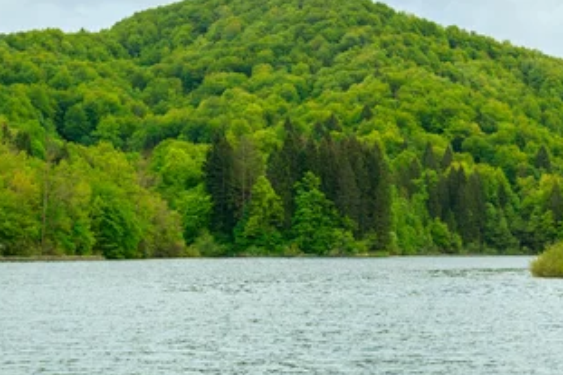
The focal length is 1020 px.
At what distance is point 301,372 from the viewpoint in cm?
2850

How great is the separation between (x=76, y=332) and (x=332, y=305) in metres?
17.6

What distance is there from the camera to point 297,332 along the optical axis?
3933 cm

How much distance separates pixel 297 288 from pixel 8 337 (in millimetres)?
34980

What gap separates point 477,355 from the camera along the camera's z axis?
31232 millimetres

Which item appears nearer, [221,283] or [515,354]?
[515,354]

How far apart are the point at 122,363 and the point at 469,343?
11.7 metres

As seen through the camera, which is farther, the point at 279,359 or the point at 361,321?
the point at 361,321

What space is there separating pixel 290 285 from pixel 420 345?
137 feet

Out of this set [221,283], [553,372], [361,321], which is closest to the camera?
[553,372]

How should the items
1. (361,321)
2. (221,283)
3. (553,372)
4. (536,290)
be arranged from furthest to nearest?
(221,283) > (536,290) > (361,321) > (553,372)

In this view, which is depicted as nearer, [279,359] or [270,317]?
[279,359]

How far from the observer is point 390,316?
46.3 meters

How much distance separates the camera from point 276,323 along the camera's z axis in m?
43.5

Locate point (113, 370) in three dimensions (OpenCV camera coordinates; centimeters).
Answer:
(-472, 515, 2941)

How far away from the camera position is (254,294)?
6473cm

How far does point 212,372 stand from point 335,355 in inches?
179

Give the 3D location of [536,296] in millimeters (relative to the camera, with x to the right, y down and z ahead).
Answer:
(14656, 6254, 57926)

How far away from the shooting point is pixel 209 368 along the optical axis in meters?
29.8

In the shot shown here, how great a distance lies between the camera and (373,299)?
57.9 meters

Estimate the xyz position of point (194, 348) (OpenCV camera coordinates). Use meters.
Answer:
(-2.90, 5.41, 34.81)

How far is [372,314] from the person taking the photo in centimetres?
4736

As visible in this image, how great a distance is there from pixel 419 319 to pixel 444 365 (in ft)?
49.0
